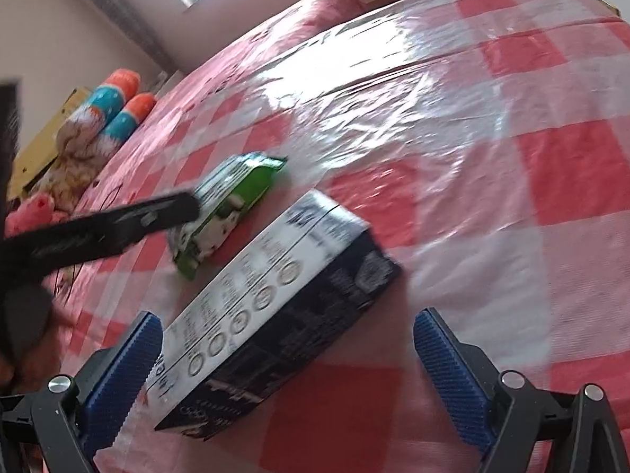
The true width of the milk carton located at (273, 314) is 5.8cm.
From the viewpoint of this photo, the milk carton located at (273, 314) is 11.7cm away.
